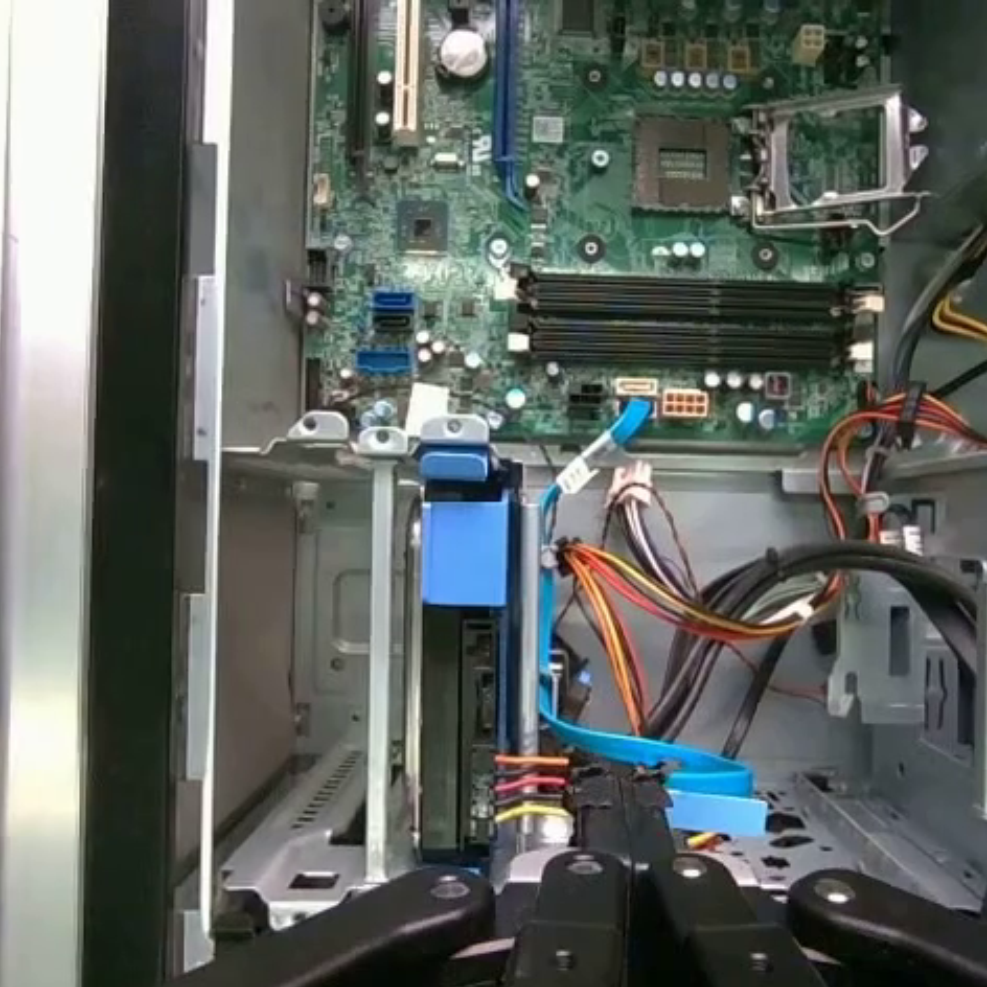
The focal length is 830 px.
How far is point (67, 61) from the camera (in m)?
0.363
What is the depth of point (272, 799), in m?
0.286
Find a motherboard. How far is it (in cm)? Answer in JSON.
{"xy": [582, 210], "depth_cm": 35.2}
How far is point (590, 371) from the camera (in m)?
0.350
